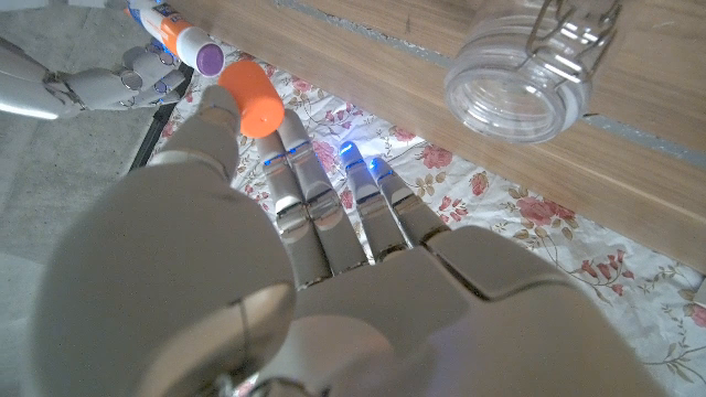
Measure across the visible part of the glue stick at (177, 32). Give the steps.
True span ~ 2.4 cm
Edges: (166, 47), (186, 21)
Span in pixels = sqrt((186 - 166)**2 + (47 - 21)**2) = 33 px
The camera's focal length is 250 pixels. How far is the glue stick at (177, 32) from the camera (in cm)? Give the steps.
Depth = focal length * true span / span in pixels = 250 * 2.4 / 33 = 18.2 cm
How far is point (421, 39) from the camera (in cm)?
26.6
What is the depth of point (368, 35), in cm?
30.9
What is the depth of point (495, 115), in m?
0.158
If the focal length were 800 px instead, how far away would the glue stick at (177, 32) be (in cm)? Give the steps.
Depth = focal length * true span / span in pixels = 800 * 2.4 / 33 = 58.2 cm
